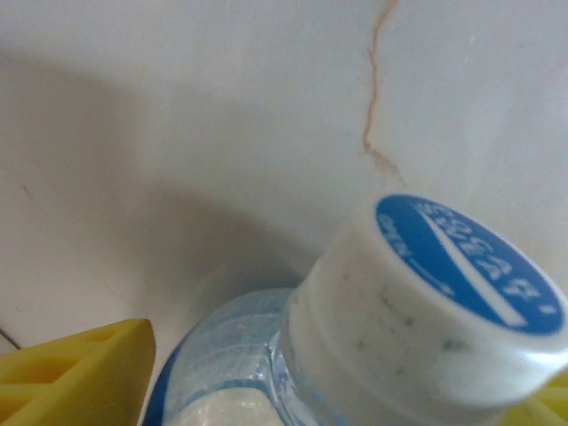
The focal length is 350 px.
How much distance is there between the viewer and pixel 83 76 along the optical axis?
7.5 centimetres

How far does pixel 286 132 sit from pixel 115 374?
61mm

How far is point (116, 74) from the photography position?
2.89 inches

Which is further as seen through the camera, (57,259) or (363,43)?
(57,259)

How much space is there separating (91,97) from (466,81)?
0.252 ft

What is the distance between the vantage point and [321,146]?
2.85 inches

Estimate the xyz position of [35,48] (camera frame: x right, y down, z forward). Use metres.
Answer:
(-0.053, -0.035, 0.074)

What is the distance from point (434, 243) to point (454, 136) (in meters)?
0.021

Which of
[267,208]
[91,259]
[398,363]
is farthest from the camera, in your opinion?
[91,259]

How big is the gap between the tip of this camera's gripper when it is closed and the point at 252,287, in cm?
1.6

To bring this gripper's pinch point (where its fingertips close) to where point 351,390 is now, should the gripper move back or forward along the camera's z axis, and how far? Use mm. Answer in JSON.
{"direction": "back", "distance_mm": 36}

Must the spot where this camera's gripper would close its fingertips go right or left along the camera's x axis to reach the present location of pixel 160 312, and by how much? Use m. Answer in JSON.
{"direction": "left", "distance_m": 0.040}

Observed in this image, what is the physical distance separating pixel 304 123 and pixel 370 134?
0.52 inches

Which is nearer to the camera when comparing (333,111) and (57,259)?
(333,111)

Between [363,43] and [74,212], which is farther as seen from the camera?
[74,212]

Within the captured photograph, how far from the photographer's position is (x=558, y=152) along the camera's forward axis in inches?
2.53

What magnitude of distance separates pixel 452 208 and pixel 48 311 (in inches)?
5.15

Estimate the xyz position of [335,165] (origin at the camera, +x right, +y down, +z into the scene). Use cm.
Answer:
(1.1, -1.0, 7.4)

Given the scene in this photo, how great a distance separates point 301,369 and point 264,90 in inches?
2.13

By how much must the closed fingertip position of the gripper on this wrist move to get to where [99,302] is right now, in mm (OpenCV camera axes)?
(-60, -5, 18)

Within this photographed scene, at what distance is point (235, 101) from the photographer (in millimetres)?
71

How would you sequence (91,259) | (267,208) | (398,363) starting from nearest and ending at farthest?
(398,363), (267,208), (91,259)

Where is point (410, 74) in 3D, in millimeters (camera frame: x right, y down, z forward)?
(23, -25, 63)

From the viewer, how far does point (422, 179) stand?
72 millimetres

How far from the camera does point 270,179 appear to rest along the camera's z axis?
0.078 metres

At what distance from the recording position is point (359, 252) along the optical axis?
65mm

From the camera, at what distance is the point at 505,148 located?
6.6 cm
